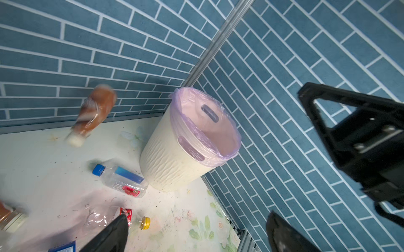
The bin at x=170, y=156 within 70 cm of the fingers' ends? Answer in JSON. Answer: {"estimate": true}
